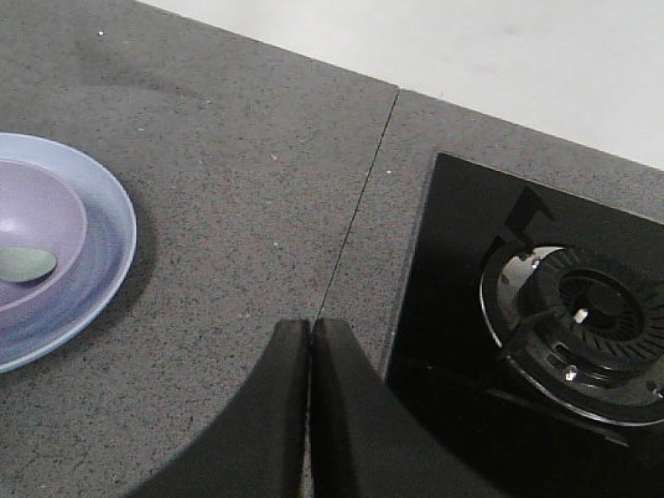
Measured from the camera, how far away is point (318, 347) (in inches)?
4.12

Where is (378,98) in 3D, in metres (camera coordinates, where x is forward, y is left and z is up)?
(0.671, -0.051, 0.166)

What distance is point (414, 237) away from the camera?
540 mm

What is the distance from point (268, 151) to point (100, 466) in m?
0.312

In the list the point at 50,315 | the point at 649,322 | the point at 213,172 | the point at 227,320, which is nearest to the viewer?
the point at 50,315

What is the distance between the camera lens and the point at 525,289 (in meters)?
0.489

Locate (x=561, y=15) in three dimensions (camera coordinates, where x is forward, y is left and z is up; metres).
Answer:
(0.593, -0.221, 0.225)

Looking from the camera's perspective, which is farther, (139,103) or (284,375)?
(139,103)

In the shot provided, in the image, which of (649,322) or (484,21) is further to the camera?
(484,21)

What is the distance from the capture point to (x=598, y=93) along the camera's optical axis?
637 mm

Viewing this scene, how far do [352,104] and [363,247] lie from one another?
20.3cm

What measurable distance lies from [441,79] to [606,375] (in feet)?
1.186

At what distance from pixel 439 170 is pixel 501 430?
0.863 feet

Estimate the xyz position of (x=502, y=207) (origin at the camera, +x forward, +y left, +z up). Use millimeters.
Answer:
(580, -158, 39)

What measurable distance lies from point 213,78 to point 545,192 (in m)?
0.355

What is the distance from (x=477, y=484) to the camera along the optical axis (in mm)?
70

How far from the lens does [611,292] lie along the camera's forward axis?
48.5 cm

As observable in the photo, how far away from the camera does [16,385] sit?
0.384m

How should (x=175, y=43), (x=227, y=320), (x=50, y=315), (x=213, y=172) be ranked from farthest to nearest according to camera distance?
(x=175, y=43) → (x=213, y=172) → (x=227, y=320) → (x=50, y=315)

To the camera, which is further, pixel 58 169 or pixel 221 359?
pixel 58 169

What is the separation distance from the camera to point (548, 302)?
1.523 feet

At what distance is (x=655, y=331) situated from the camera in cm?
46.7

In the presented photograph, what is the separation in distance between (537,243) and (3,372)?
16.17 inches
